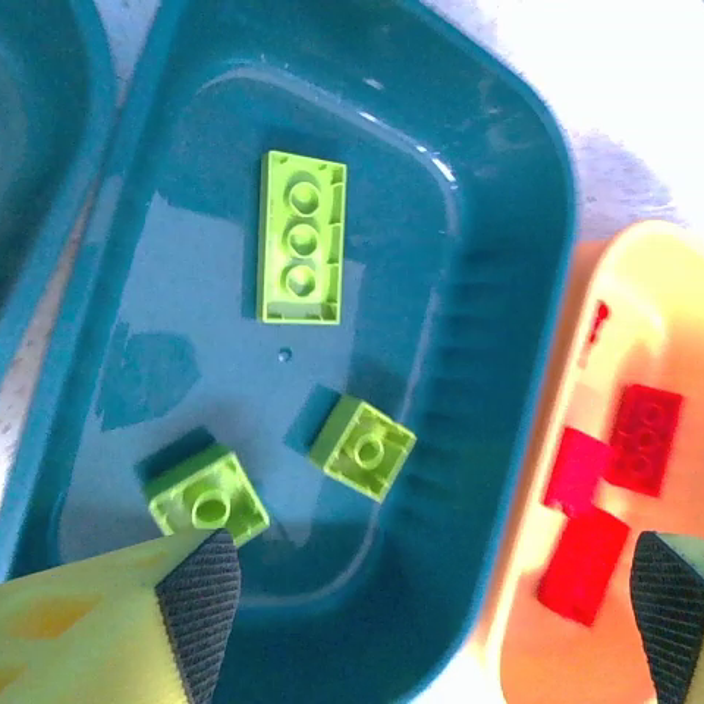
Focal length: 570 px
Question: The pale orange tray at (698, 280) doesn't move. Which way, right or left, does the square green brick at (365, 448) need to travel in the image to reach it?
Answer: right

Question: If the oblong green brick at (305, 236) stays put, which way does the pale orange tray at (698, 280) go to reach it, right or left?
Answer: left

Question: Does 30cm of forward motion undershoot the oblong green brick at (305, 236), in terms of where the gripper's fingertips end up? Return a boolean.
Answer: false

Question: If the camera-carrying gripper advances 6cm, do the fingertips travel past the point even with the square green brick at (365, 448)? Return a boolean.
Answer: false

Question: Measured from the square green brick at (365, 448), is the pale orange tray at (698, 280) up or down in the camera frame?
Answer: up

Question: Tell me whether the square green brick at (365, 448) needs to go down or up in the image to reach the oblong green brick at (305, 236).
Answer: up

